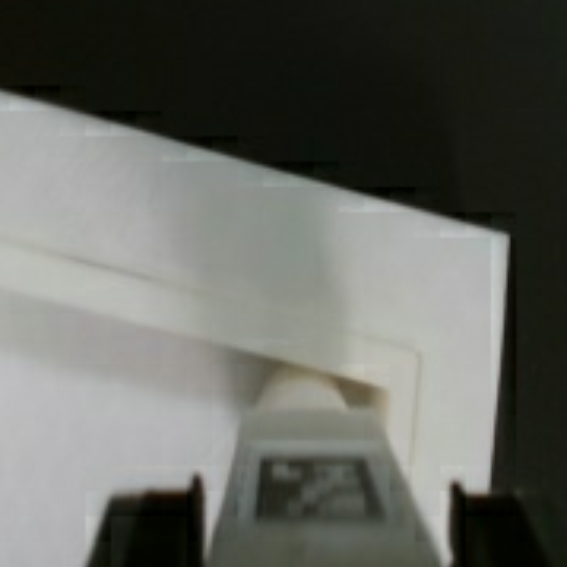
what's the real distance the round socket at pixel (308,388) to pixel (299,153)
Reply in plain English. Answer: The distance is about 43 mm.
Pixel (109,340) and pixel (353,277): which of them is farther from the lens? Reply in plain English. Answer: That's pixel (109,340).
Which sits closer to the camera, the round socket at pixel (308,388) or pixel (299,153), in this frame? Reply in plain English. Answer: The round socket at pixel (308,388), I think.
